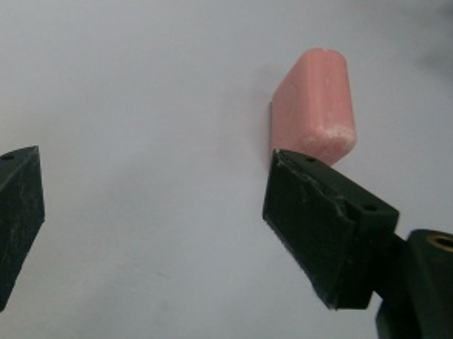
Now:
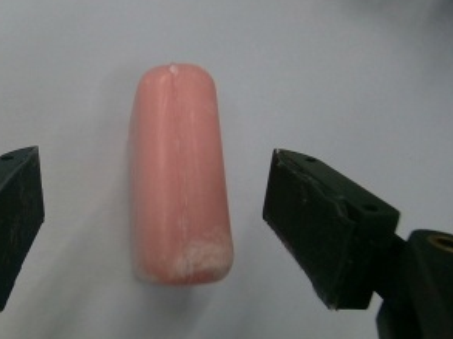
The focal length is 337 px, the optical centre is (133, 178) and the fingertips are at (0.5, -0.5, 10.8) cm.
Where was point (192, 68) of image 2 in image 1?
[335, 52]
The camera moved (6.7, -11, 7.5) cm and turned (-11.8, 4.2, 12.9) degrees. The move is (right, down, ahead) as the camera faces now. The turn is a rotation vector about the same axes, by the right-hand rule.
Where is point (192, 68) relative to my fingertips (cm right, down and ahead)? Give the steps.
In image 1: (335, 52)
Lens distortion: small
Corrected for the turn = (335, 52) rotated by (11.8, -4.2, -12.9) degrees = (281, -72)
Parallax in y = -72 − 68 = -140 px
Pixels from centre = -72 − 178 = -250 px
Depth = (focal length × move down − pixels from centre × move ahead) ÷ parallax = (337 × (-11) − (-250) × 7.5) ÷ (-140) = (-3707 − (-1875)) ÷ (-140) = -1832 ÷ (-140) = 13.1 cm
Right of the camera = (x − centre x) × depth ÷ focal length = (192 − 133) × 13.1 ÷ 337 = 2.3 cm
Down from the camera = (y − centre y) × depth ÷ focal length = (68 − 178) × 13.1 ÷ 337 = -4.3 cm
Offset = (right, down, depth) − fingertips = (2.3, -4.3, 13.1) − (0.5, -0.5, 10.8) = (1.8, -3.8, 2.3) cm
Would closing now pinch that exact spot? no
